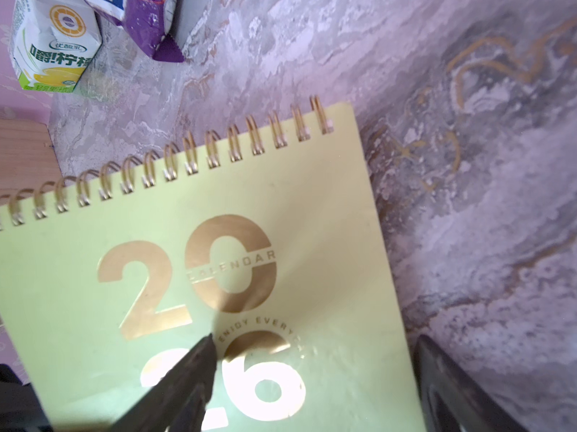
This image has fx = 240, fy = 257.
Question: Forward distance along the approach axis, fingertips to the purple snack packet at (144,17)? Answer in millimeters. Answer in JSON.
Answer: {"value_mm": 114}

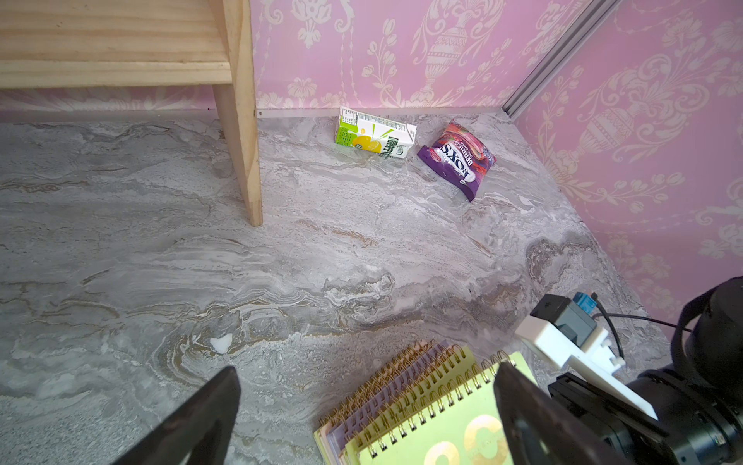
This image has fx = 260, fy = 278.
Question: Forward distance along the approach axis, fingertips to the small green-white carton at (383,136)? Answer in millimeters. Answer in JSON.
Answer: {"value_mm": 402}

